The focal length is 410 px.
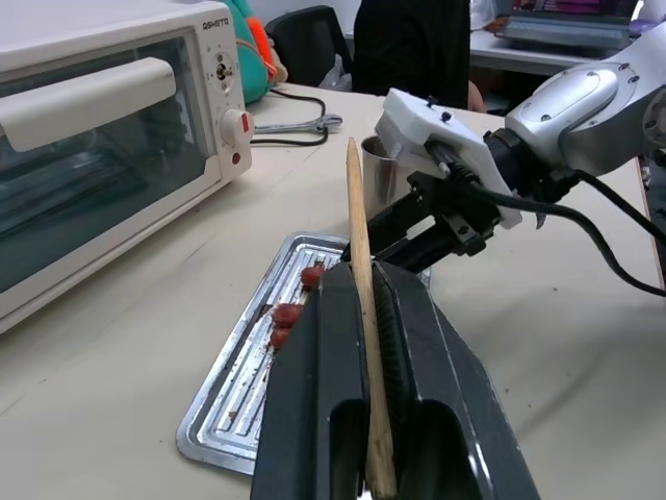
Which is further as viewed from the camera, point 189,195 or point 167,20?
point 189,195

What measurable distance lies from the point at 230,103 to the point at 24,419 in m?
0.314

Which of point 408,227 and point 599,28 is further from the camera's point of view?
point 599,28

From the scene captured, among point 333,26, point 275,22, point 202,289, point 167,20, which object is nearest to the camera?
point 167,20

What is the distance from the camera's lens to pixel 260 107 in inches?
27.62

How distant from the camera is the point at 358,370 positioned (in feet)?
0.206

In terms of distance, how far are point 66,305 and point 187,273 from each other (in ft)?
0.331

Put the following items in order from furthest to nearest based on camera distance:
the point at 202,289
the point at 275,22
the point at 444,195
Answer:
the point at 275,22, the point at 202,289, the point at 444,195

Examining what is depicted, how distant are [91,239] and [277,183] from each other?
0.757ft

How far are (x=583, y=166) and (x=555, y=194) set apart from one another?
0.023 m

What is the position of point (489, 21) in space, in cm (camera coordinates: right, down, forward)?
(52.4, -76.7, 132.3)

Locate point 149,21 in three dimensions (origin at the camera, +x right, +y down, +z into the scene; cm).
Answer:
(-13.3, -17.0, 29.3)

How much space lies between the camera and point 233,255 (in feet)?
1.288

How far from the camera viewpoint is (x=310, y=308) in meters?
0.077

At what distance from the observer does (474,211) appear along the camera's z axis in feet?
0.821

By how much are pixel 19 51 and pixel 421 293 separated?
0.278 m

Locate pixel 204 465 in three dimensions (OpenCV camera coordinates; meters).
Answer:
(-0.073, 0.122, 0.231)

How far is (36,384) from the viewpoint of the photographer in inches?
10.96

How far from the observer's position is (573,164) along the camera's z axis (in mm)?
249

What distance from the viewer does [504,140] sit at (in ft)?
0.845

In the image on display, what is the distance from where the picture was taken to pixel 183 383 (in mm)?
276

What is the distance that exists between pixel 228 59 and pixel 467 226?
0.281 meters

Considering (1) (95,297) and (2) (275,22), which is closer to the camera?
(1) (95,297)
